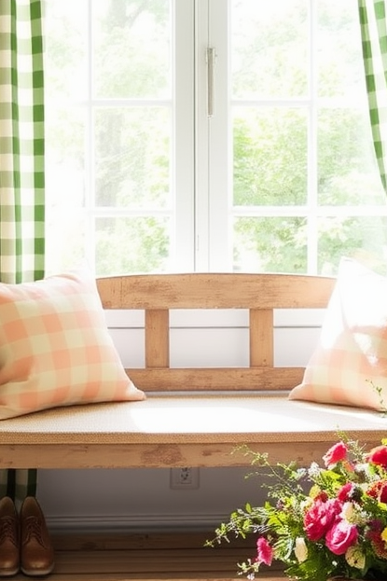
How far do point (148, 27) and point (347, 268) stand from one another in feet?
3.07

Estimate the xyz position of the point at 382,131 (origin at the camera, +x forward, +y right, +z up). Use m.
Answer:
(3.59, 0.54, 0.46)

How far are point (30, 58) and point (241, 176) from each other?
714 mm

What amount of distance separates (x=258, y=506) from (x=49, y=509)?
2.05ft

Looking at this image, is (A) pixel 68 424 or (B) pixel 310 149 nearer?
(A) pixel 68 424

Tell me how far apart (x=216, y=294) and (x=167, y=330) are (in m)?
0.18

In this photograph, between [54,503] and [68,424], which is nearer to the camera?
[68,424]

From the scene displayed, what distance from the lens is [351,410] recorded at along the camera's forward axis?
3.31 m

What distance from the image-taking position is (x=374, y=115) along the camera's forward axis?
360 cm

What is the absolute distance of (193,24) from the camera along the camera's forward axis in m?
3.69

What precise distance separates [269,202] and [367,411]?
770 millimetres

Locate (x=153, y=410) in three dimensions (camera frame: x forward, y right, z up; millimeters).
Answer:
(3302, -105, -314)

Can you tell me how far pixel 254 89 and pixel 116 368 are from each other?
96cm

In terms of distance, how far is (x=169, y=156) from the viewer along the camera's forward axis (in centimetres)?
373

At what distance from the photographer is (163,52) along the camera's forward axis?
12.2 ft

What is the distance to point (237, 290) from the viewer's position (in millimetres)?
3620

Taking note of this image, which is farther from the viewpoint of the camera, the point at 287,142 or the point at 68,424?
the point at 287,142

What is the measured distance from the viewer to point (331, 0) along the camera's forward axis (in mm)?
3712

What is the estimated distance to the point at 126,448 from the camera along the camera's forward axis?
10.1 feet

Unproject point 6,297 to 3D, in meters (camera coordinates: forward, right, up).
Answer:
(3.26, -0.49, -0.02)

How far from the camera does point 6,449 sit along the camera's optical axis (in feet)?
10.1
